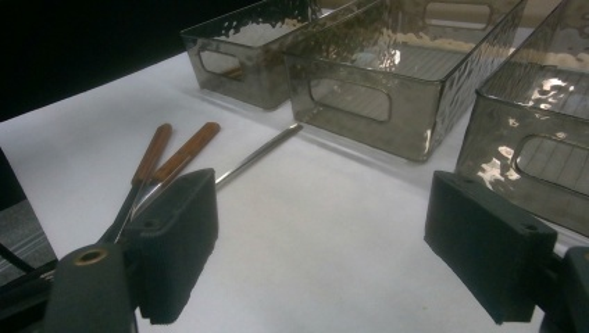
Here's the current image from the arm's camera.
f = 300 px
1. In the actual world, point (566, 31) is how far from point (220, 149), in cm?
About 40.0 cm.
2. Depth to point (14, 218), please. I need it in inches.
Depth: 47.1 in.
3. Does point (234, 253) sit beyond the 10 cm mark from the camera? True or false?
True
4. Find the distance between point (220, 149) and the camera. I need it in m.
0.313 m, roughly.
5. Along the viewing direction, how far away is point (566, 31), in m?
Approximately 0.333 m.
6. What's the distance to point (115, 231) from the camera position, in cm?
It's about 23.7 cm away.
